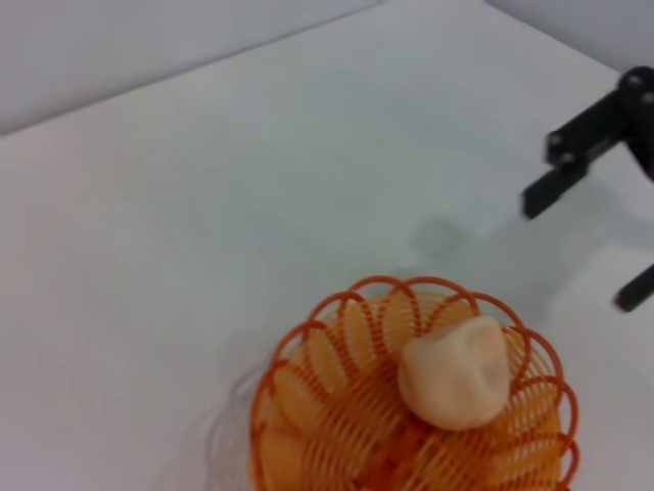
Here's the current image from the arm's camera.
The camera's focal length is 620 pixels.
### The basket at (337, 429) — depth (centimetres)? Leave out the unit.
29.2

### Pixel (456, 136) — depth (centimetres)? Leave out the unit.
55.9

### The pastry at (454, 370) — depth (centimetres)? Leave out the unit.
28.8

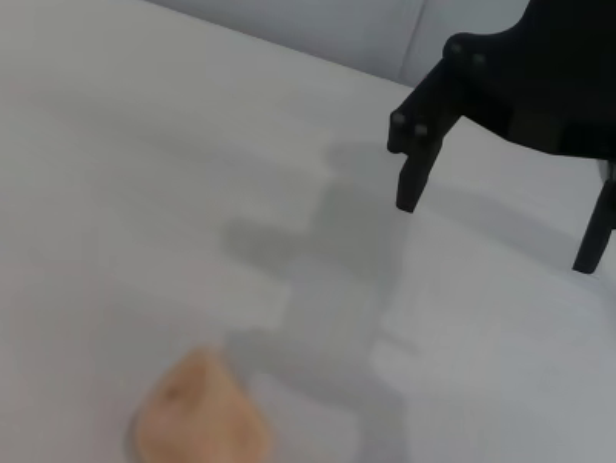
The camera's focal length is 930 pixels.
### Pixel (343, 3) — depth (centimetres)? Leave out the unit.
85.3

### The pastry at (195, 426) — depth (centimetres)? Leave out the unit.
36.6

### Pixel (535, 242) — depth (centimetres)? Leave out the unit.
67.4

